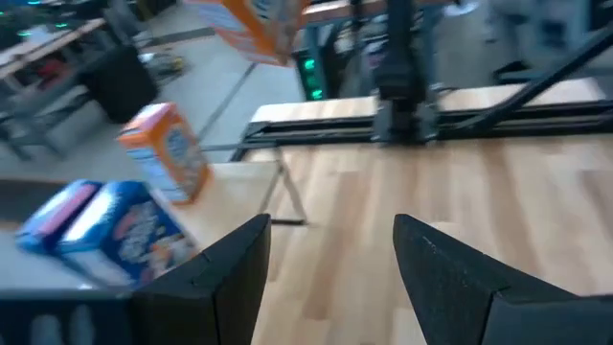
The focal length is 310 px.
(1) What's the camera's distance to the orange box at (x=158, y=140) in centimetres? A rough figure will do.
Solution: 37 cm
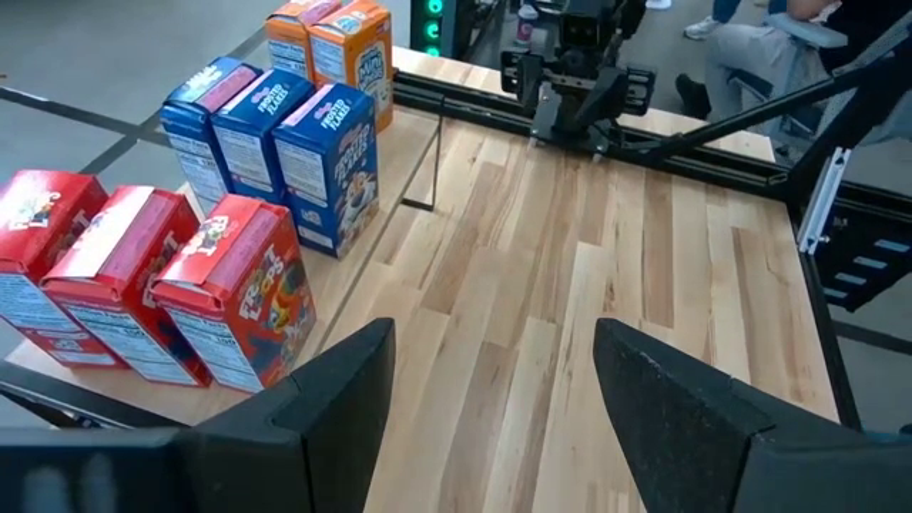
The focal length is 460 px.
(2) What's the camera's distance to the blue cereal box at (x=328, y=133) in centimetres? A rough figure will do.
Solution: 31 cm
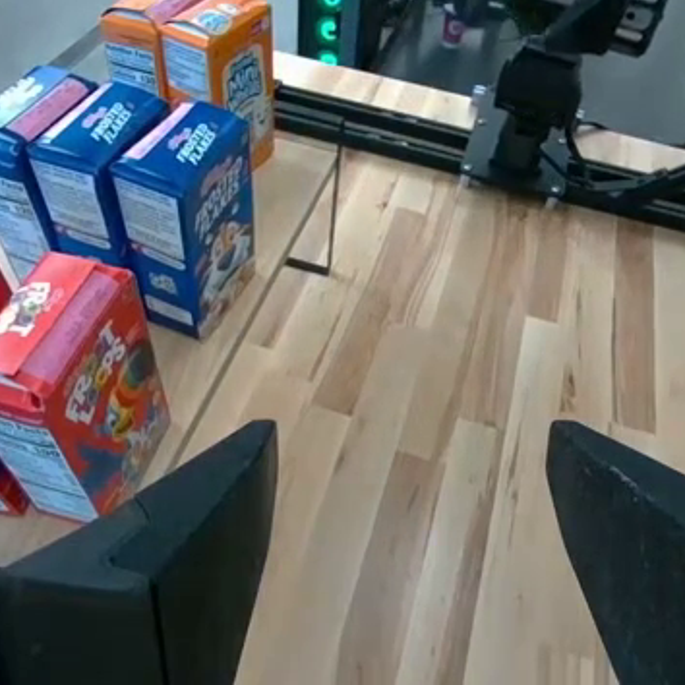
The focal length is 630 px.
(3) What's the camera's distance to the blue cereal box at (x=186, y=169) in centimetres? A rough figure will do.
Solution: 31 cm
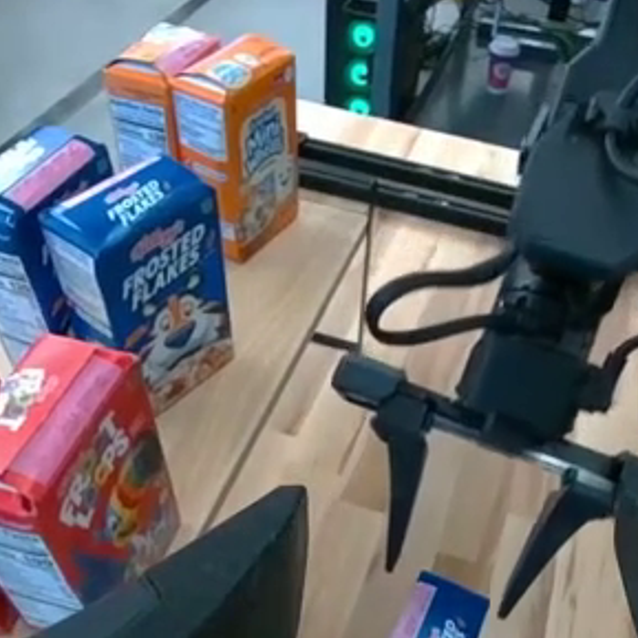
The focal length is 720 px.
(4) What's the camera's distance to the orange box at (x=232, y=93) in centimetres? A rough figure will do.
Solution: 41 cm
